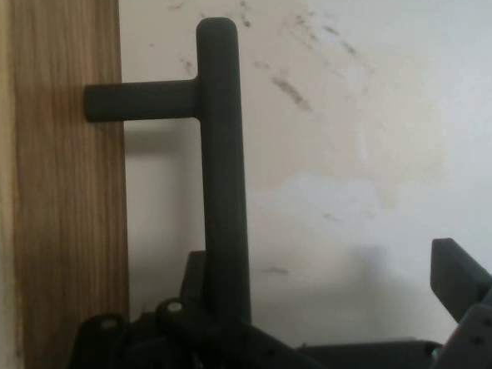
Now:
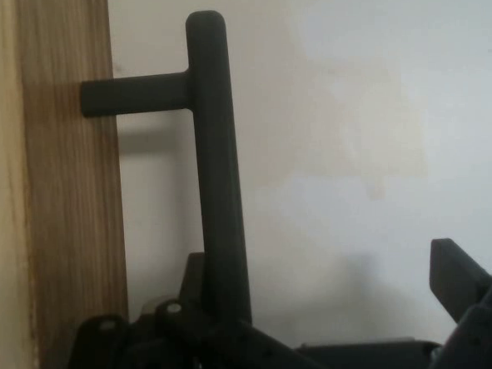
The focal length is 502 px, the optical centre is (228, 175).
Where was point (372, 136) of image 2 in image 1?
out of view
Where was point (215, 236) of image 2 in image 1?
moved
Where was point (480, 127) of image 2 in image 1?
out of view
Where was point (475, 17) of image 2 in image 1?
out of view
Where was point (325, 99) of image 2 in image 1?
out of view
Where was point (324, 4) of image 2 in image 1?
out of view
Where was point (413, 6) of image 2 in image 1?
out of view
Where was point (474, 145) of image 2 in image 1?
out of view
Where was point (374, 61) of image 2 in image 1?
out of view
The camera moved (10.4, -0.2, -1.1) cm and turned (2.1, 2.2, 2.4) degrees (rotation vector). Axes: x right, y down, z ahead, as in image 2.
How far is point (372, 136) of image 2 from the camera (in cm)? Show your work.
Match in image 1: out of view, so can't triangulate
Depth: about 25.2 cm
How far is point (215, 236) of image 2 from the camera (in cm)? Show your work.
Match in image 1: it moved, so can't triangulate
Depth: about 16.2 cm
